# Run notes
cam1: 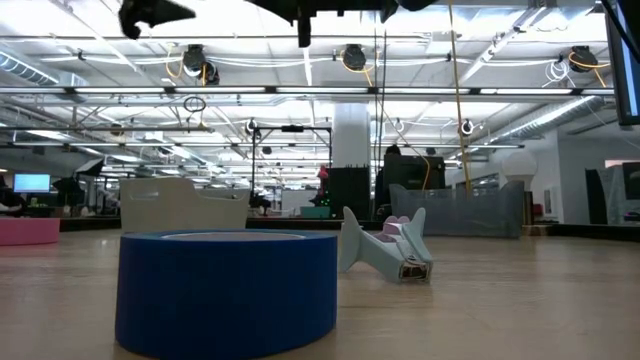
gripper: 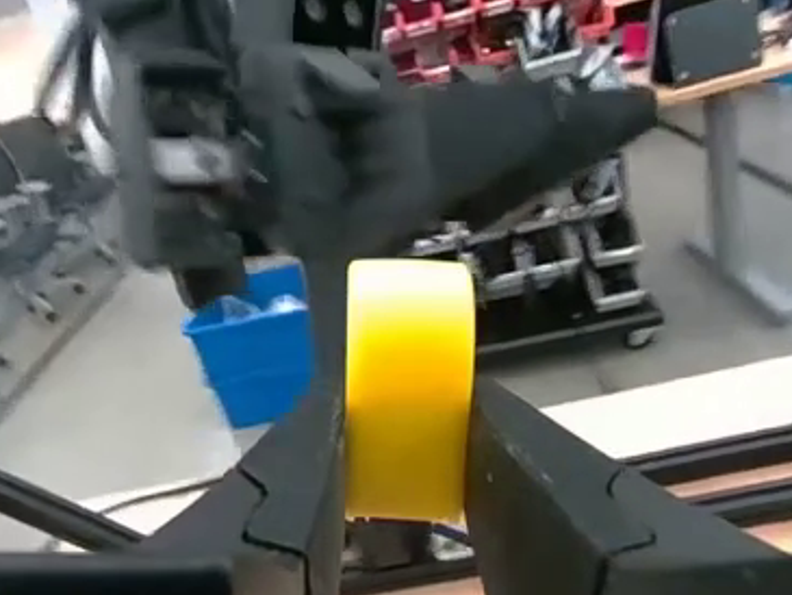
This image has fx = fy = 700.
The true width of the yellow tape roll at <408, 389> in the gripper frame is 1.7 centimeters.
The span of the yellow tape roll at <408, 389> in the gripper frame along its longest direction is 3.7 centimeters.
